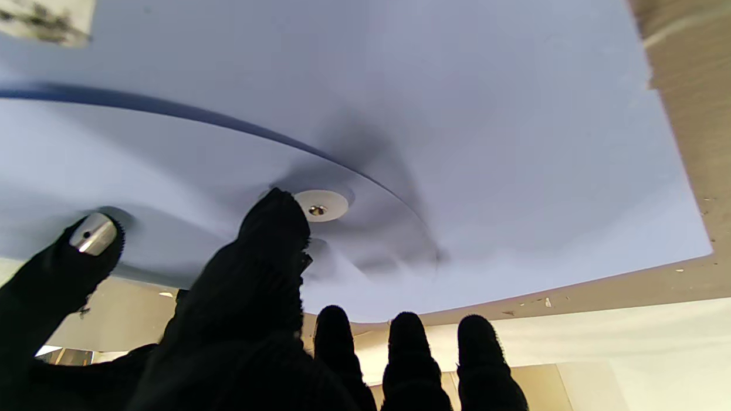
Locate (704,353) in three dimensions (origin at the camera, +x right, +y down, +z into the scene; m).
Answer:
(0.348, 0.153, 0.332)

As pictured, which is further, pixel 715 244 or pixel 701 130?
pixel 715 244

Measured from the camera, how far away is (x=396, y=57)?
0.258ft

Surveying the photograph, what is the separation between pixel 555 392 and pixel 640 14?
0.41 meters

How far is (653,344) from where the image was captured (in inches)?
13.93

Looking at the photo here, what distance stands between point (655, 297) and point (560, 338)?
10.7 cm

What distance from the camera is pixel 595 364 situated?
1.209ft

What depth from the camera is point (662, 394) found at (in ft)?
1.08

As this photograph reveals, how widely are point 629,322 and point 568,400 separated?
0.11m

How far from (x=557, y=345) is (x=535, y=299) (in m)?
0.10

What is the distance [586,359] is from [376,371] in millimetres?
278

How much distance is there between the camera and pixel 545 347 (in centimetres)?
39.8

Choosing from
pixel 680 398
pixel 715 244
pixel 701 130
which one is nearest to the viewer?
pixel 701 130

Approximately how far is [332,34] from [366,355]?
0.52 meters

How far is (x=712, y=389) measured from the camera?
31.5 centimetres

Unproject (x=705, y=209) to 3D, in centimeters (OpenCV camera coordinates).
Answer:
(18.5, 0.2, 17.8)

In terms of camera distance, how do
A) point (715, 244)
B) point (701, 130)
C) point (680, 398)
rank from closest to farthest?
point (701, 130) → point (715, 244) → point (680, 398)

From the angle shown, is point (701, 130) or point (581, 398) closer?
point (701, 130)

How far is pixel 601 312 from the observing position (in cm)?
39.2

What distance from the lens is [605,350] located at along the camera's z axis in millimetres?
372

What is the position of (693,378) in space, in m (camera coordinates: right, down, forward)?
(0.332, 0.175, 0.326)

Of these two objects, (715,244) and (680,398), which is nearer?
(715,244)

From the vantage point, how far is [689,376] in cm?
32.8
